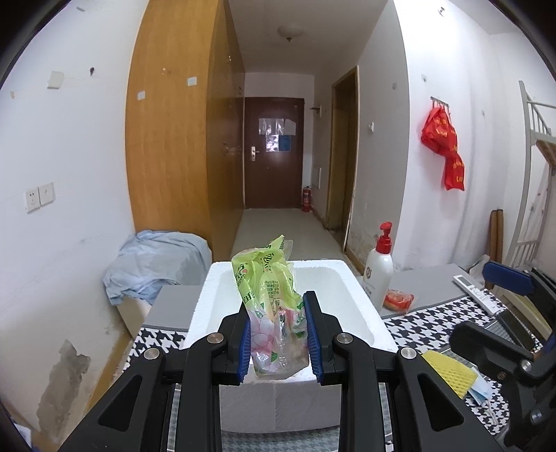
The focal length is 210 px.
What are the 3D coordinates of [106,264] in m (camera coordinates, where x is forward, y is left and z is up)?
(0.932, 1.000, -0.127)

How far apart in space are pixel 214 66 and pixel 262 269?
1.56 metres

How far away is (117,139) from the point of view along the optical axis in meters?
0.94

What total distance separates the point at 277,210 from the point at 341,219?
1321 mm

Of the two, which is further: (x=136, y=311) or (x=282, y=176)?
(x=282, y=176)

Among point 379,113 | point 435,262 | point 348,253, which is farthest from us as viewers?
point 348,253

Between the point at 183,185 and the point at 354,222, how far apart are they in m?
1.61

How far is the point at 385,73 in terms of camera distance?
3.693 ft

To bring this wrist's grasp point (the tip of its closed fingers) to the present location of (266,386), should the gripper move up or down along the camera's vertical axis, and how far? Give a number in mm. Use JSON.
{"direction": "down", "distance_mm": 66}

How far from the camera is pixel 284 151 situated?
11.564 feet

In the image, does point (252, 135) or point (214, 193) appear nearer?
point (214, 193)

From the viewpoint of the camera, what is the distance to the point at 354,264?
2028 mm

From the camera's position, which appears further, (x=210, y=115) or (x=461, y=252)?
(x=461, y=252)

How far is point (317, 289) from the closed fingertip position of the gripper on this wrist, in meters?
0.16

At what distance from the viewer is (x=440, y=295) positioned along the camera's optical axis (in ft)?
1.43

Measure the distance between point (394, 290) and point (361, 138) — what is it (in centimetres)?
177.5

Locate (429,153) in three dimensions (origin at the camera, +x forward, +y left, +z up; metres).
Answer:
(1.116, -1.037, 0.614)

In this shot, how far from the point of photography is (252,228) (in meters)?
2.94

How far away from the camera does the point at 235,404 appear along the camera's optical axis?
0.14m

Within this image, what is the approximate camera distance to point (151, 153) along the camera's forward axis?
1.10m

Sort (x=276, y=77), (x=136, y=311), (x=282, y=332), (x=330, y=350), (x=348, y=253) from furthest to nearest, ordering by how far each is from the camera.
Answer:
1. (x=276, y=77)
2. (x=348, y=253)
3. (x=136, y=311)
4. (x=282, y=332)
5. (x=330, y=350)

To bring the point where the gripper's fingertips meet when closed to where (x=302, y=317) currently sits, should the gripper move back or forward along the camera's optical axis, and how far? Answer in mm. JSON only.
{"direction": "back", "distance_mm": 22}

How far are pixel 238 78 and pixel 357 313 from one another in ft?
10.03

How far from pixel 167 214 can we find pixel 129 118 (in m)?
0.74

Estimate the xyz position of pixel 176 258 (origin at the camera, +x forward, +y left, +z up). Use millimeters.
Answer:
(1079, 569, -88)

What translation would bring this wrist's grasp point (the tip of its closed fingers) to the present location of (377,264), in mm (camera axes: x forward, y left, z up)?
(209, -168, -4)

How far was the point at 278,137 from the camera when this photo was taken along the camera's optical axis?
3410 mm
